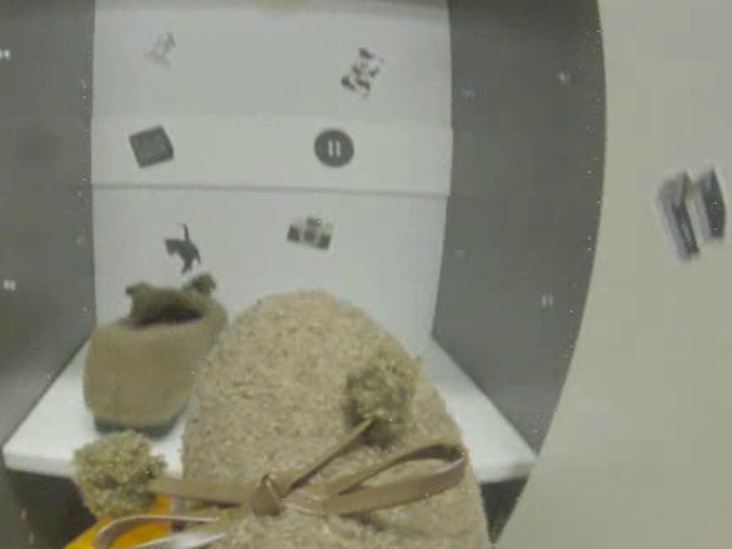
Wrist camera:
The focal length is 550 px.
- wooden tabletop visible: 0
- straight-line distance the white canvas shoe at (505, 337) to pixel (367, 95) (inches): white canvas shoe not found
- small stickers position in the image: (333, 146)
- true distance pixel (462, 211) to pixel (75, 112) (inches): 14.0
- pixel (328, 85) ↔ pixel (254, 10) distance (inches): 4.3
